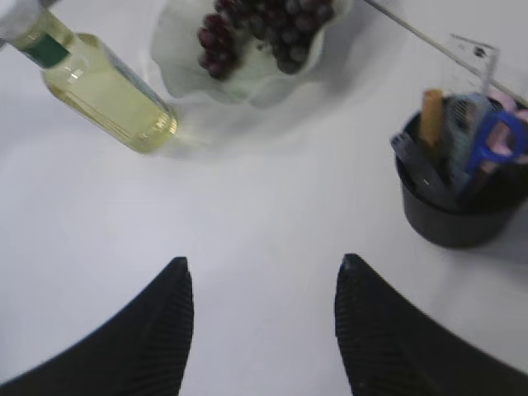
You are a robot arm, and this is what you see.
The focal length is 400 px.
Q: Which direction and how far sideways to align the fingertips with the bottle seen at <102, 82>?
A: Left 139 mm.
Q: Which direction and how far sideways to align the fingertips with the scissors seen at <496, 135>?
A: Right 141 mm.
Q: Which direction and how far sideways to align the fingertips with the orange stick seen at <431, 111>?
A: Right 106 mm.
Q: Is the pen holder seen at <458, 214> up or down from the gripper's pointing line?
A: Down.
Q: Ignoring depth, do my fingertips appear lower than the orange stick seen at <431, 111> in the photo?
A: Yes.
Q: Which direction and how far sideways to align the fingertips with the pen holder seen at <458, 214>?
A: Right 115 mm.
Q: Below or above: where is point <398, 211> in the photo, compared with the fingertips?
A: Above.
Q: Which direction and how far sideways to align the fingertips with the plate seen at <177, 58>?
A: Left 88 mm.
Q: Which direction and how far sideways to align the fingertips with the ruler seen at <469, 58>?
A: Right 119 mm.
